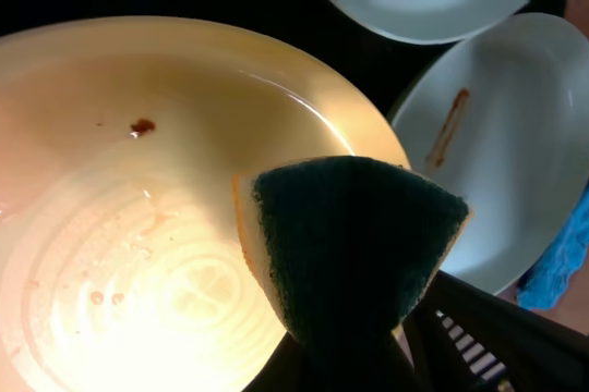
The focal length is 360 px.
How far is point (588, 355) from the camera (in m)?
0.132
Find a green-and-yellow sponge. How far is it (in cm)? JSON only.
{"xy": [356, 240], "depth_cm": 6.9}
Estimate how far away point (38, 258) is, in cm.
10.2
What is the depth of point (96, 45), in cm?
8.4
